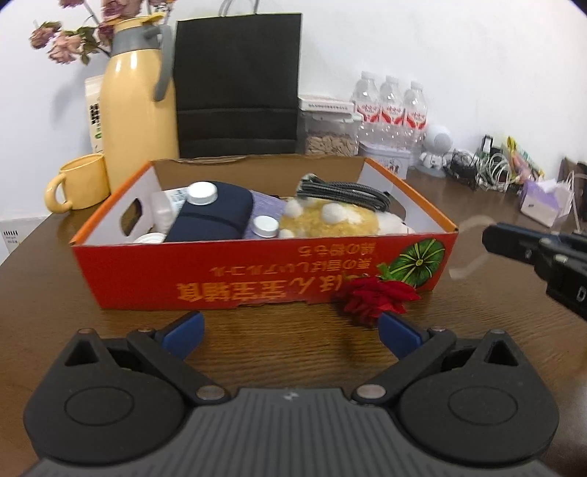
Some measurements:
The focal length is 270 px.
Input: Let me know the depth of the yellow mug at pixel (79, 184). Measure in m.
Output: The depth is 0.350 metres.
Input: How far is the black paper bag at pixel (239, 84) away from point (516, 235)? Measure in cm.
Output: Around 50.5 centimetres.
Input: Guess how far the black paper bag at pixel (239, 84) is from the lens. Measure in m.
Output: It's roughly 0.454 metres from the lens.
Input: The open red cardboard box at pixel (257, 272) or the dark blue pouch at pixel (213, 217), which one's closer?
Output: The open red cardboard box is in front.
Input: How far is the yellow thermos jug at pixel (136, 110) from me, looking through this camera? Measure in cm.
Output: Its depth is about 33.2 centimetres.
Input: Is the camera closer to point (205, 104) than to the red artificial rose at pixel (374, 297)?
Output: No
